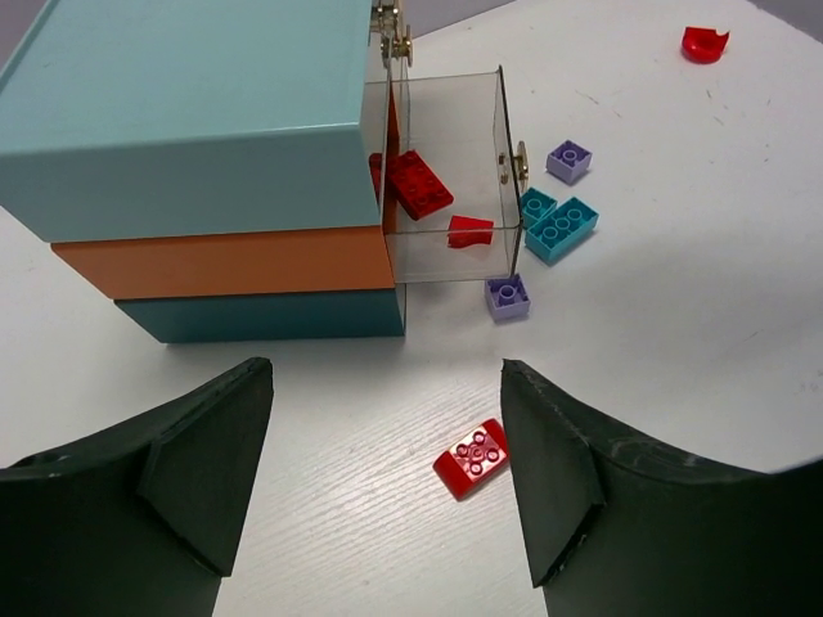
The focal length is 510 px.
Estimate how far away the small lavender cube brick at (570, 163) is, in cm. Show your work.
True size ≈ 3.9 cm
Edges: (552, 151), (585, 172)
Apparent size = √((585 - 552)² + (172 - 151)²) = 39 px
Depth = focal length × true size / apparent size = 510 × 3.9 / 39 = 51.0 cm
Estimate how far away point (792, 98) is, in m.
0.55
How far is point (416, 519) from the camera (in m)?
0.38
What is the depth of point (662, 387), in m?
0.40
